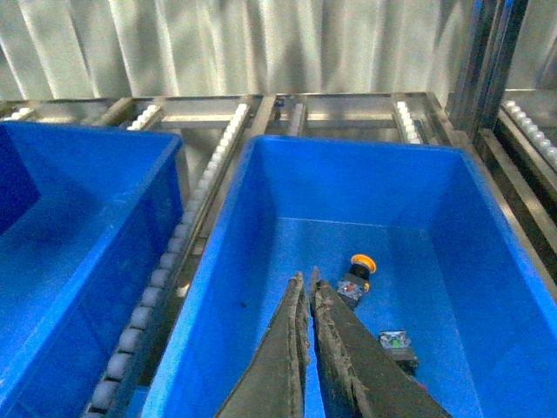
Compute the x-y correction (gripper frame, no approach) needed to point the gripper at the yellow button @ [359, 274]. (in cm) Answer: 11.2 cm right, 27.3 cm down
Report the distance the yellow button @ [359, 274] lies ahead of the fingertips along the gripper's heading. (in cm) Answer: 33.1 cm
